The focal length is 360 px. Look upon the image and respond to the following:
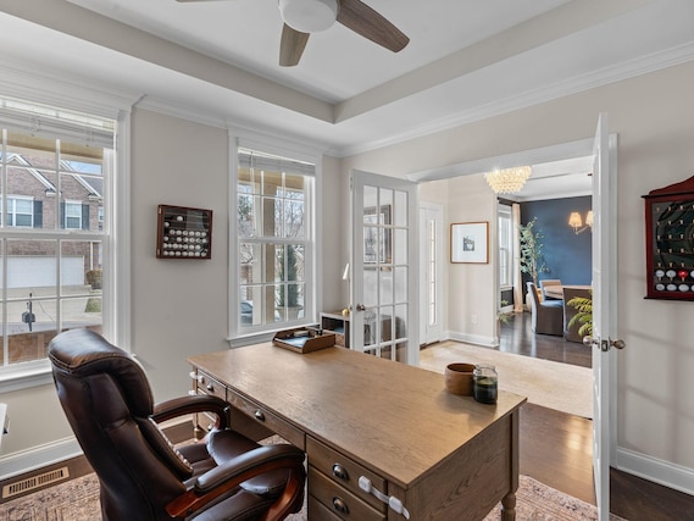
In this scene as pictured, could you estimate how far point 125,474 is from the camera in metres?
1.05

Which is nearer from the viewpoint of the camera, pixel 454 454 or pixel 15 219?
pixel 454 454

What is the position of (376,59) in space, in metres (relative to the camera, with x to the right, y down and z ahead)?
(0.21, -1.42, 2.55)

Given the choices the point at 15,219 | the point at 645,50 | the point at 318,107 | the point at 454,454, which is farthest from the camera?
the point at 318,107

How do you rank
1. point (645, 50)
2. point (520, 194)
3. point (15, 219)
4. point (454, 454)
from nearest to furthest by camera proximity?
point (454, 454), point (645, 50), point (15, 219), point (520, 194)

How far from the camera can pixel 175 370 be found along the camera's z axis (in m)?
2.96

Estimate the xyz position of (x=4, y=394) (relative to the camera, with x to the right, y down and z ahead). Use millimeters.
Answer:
(-2110, 829, 2339)

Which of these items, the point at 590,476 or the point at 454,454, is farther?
the point at 590,476

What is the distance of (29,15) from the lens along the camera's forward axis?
1953 mm

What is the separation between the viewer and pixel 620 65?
218 cm

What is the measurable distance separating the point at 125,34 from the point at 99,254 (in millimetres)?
1474

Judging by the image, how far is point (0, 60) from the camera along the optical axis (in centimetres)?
225

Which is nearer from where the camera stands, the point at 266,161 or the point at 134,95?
the point at 134,95

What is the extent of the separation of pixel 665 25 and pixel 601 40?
0.28 meters

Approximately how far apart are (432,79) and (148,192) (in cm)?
228

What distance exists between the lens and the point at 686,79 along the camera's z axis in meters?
2.01

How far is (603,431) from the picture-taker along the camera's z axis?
5.87ft

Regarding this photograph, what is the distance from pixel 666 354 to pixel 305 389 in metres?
2.16

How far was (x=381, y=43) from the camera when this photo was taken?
71.7 inches

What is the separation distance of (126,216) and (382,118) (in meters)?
2.20

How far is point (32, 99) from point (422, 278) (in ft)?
14.8

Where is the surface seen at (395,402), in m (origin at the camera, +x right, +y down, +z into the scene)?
(0.20, 0.57, 1.44)

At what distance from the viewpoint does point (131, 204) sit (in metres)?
2.76
